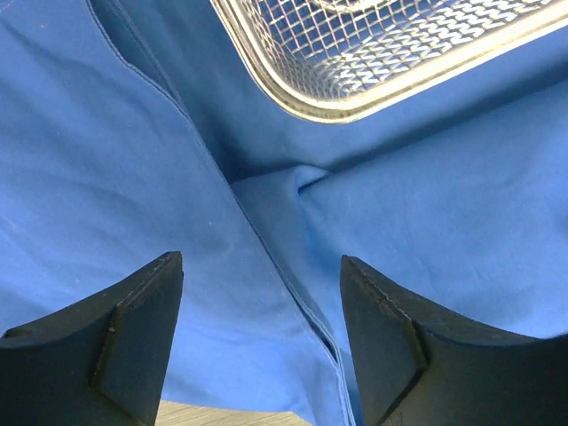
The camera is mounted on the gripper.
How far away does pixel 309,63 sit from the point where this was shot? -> Roughly 172 millimeters
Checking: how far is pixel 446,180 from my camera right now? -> Roughly 172 millimeters
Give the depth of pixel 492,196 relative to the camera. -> Roughly 166 millimeters
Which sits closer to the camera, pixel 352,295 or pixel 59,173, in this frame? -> Pixel 352,295
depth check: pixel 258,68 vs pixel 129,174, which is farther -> Pixel 129,174
